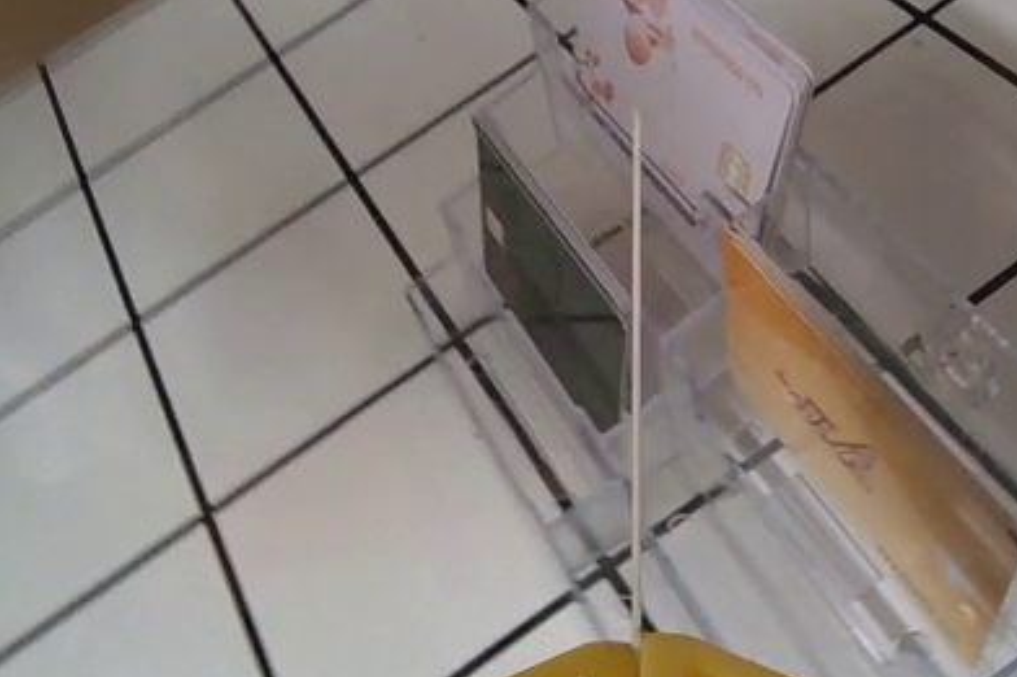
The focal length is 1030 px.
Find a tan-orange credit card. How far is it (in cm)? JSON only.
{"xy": [919, 512], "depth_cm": 18.9}
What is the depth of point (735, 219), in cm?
21.9
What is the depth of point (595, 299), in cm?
24.8
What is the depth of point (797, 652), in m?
0.261
